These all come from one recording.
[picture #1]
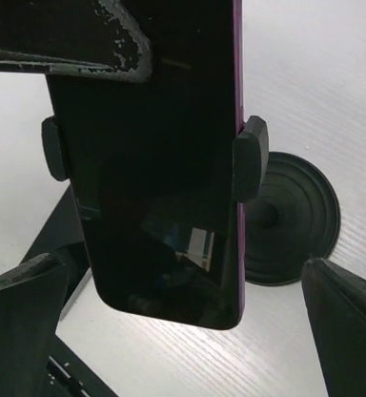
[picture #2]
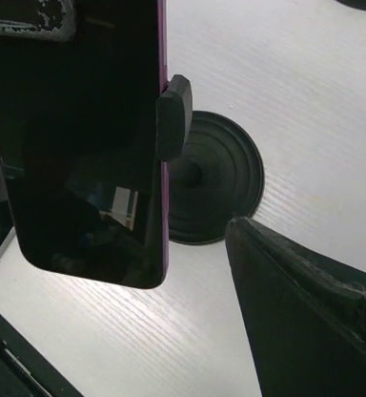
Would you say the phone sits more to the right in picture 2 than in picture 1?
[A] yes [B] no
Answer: B
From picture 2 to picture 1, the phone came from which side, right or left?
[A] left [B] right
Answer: A
